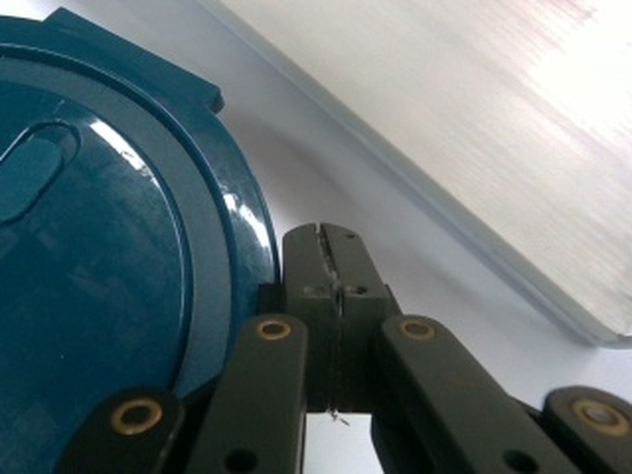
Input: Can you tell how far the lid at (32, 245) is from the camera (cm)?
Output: 9.5 centimeters
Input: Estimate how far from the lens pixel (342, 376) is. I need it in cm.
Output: 7.9 centimeters
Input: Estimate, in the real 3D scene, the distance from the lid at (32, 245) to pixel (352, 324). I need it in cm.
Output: 7.6 centimeters
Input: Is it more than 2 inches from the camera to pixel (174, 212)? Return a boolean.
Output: true
